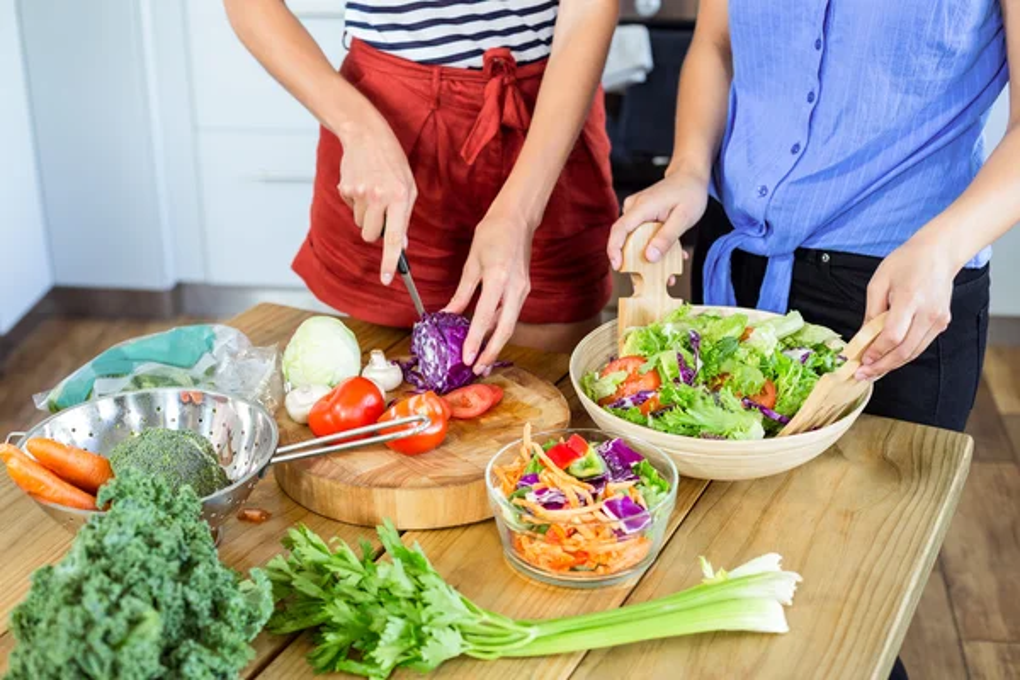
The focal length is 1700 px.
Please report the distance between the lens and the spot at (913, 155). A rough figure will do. approx. 1.9 m
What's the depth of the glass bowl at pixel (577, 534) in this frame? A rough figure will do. approx. 1.5 m
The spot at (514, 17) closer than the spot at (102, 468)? no
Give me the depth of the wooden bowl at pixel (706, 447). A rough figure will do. approx. 1.6 m
